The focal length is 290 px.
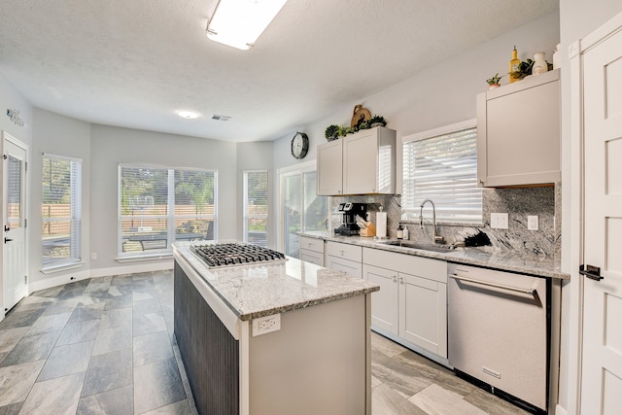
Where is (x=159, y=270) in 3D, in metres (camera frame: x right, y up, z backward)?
(-2.96, -1.24, -5.73)

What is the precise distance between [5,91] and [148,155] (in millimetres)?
2327

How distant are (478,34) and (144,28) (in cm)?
276

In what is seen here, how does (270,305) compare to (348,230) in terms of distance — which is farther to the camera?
(348,230)

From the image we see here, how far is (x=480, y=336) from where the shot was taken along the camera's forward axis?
205cm

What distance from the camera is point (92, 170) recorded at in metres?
5.17

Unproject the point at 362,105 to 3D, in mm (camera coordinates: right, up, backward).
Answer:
(683, 1365, -3912)

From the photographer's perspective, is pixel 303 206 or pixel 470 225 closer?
pixel 470 225

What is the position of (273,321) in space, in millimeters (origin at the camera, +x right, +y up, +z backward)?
(-153, -466, -1197)

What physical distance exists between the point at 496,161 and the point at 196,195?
215 inches

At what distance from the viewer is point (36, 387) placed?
2.09 metres

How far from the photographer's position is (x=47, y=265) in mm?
4543

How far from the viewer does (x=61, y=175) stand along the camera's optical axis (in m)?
4.75

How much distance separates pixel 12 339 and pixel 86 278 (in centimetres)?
251

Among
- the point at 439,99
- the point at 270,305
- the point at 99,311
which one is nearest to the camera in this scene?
the point at 270,305

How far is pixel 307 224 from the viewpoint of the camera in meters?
5.32

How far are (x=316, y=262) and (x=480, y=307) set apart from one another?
79.3 inches

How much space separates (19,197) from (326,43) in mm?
4386

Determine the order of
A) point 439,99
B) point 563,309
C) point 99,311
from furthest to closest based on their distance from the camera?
point 99,311 → point 439,99 → point 563,309

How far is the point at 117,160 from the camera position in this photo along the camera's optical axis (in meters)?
5.36

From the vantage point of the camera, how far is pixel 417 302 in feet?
8.14

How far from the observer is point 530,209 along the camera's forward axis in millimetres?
2256

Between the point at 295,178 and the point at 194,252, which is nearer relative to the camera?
the point at 194,252
